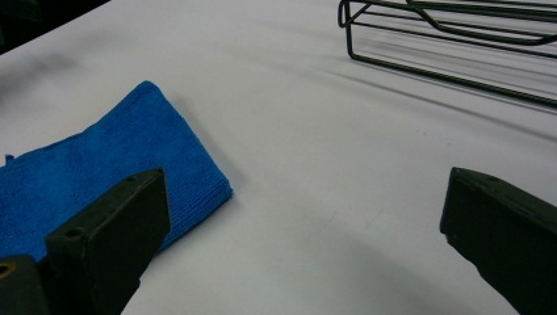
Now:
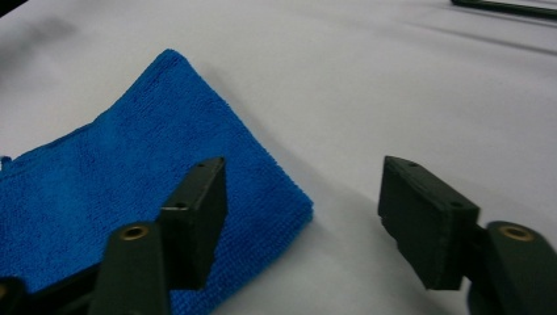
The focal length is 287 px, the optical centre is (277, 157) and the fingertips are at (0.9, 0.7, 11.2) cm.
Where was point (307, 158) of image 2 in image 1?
[236, 158]
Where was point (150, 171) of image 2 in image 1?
[122, 165]
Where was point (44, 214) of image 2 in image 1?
[37, 195]
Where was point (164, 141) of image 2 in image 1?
[136, 144]
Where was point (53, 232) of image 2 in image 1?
[43, 207]
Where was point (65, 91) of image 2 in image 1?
[62, 108]
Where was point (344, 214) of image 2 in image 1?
[256, 194]
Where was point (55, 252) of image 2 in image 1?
[44, 220]
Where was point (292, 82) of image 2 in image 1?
[235, 107]
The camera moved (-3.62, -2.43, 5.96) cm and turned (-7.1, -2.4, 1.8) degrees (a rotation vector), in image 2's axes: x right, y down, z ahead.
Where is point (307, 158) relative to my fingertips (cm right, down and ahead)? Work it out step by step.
In image 1: (236, 158)
Lens distortion: small
Corrected for the turn = (236, 158) rotated by (7.1, 2.4, -1.8) degrees = (247, 123)
Parallax in x = 247 − 307 = -60 px
Pixels from centre = 247 − 277 = -30 px
Depth = (focal length × move right − pixels from centre × move ahead) ÷ parallax = (287 × (-3.62) − (-30) × 5.96) ÷ (-60) = (-1038.94 − (-178.8)) ÷ (-60) = -860.14 ÷ (-60) = 14.3 cm
Right of the camera = (x − centre x) × depth ÷ focal length = (307 − 277) × 14.3 ÷ 287 = 1.5 cm
Down from the camera = (y − centre y) × depth ÷ focal length = (158 − 157) × 14.3 ÷ 287 = 0.0 cm
Offset = (right, down, depth) − fingertips = (1.5, 0.0, 14.3) − (0.9, 0.7, 11.2) = (0.6, -0.7, 3.1) cm
Would closing now pinch that exact spot? no
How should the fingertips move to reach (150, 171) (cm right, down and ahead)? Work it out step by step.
In image 1: (122, 165)
Lens distortion: small
Corrected for the turn = (122, 165) rotated by (7.1, 2.4, -1.8) degrees = (137, 134)
Parallax in y = 134 − 171 = -37 px
Pixels from centre = 134 − 157 = -23 px
Depth = (focal length × move down − pixels from centre × move ahead) ÷ parallax = (287 × (-2.43) − (-23) × 5.96) ÷ (-37) = (-697.41 − (-137.08)) ÷ (-37) = -560.33 ÷ (-37) = 15.1 cm
Right of the camera = (x − centre x) × depth ÷ focal length = (150 − 277) × 15.1 ÷ 287 = -6.7 cm
Down from the camera = (y − centre y) × depth ÷ focal length = (171 − 157) × 15.1 ÷ 287 = 0.7 cm
Offset = (right, down, depth) − fingertips = (-6.7, 0.7, 15.1) − (0.9, 0.7, 11.2) = (-7.6, 0.0, 3.9) cm
Would closing now pinch that exact spot? no
